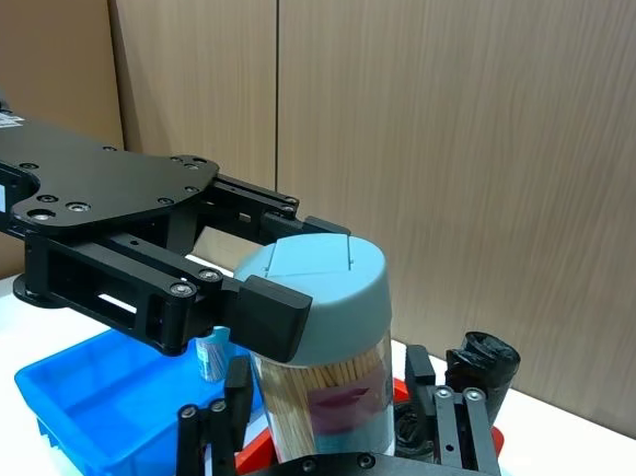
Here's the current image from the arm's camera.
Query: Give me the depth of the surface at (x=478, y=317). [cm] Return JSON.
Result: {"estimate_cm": 55.1}
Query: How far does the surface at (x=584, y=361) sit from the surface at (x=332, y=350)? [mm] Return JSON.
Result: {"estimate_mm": 487}
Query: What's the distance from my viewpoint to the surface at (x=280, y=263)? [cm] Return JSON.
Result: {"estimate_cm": 13.7}
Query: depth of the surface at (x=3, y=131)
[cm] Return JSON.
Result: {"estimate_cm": 16.0}
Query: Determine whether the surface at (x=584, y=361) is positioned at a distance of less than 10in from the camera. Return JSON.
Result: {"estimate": false}
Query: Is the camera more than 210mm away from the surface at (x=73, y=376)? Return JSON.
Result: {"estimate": true}
